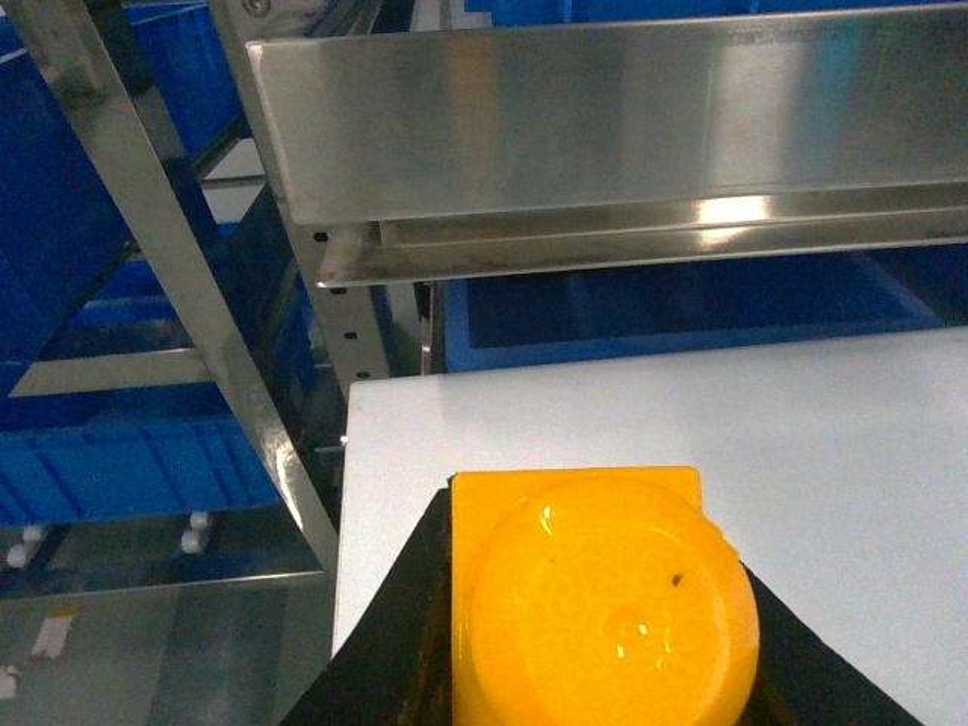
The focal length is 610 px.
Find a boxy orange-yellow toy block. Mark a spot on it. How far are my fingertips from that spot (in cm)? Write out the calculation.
Where the fingertips would meet: pixel (550, 513), depth ≈ 10.0 cm
Boxy orange-yellow toy block: pixel (604, 604), depth ≈ 6.3 cm
Ahead = object depth - fingertip depth = 6.3 - 10.0 = -3.7 cm
Right of the fingertips ≈ 0.2 cm
Down from the fingertips ≈ 0.1 cm
Total distance = √(ahead² + right² + down²) = √((-3.7)² + 0.2² + 0.1²) = 3.7 cm
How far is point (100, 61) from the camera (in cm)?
30.5
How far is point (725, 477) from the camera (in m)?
0.298
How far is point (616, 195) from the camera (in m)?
0.252
